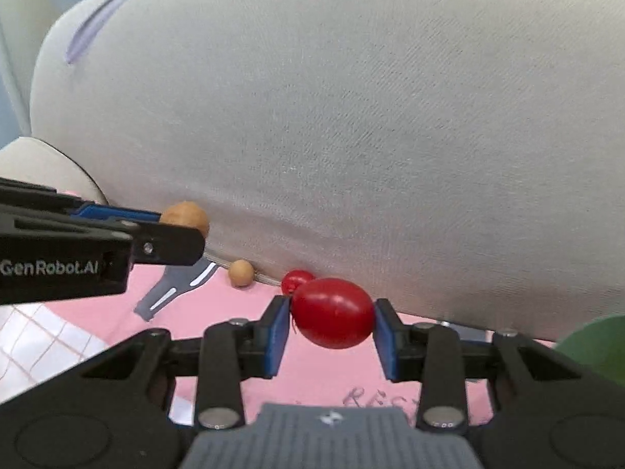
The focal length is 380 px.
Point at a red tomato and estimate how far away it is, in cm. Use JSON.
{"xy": [331, 311], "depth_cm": 13.0}
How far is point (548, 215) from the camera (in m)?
0.238
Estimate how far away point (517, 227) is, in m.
0.248
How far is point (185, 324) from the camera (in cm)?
29.2
